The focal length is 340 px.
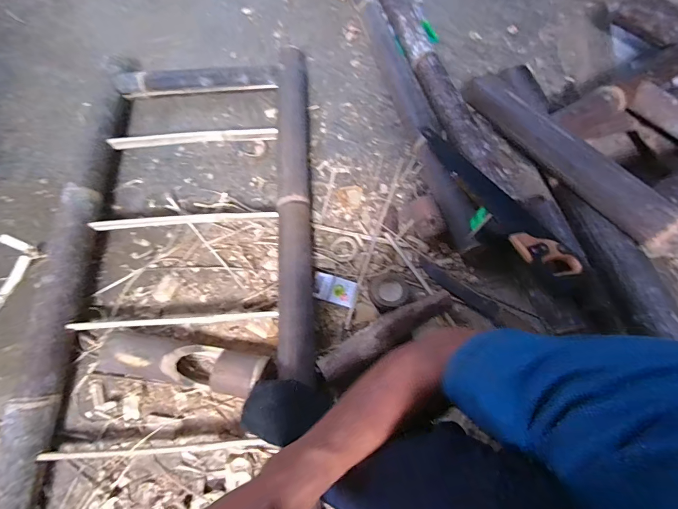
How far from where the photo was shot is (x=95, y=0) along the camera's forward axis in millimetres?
1036

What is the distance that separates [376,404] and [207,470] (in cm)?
45.4

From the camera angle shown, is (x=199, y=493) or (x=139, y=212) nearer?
(x=199, y=493)

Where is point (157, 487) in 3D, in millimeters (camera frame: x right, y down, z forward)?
(-321, 412, 601)

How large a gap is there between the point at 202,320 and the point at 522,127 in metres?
0.783

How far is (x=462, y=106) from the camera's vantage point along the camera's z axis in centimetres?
80.0

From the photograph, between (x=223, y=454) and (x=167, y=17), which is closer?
(x=223, y=454)

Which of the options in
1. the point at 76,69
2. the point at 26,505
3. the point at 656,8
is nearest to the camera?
the point at 26,505

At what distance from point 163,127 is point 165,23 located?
0.387 meters

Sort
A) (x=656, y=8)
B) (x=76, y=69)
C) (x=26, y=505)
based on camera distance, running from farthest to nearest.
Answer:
(x=76, y=69) > (x=656, y=8) > (x=26, y=505)

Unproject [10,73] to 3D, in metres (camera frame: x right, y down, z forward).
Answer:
(-0.903, -0.498, 0.936)

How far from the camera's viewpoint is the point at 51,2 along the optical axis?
3.394 feet

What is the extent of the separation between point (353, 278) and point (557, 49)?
2.808 feet

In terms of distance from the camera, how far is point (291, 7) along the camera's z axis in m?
1.053

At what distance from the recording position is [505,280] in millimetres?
713

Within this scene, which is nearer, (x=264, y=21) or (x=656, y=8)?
(x=656, y=8)

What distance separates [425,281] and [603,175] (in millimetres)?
378

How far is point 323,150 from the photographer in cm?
85.6

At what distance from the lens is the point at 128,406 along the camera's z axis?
25.37 inches

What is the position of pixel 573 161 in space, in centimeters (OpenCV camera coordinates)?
(45.2, -17.9, 65.6)

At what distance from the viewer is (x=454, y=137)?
0.809m

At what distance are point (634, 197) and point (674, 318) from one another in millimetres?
221

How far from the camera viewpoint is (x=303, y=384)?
23.56 inches
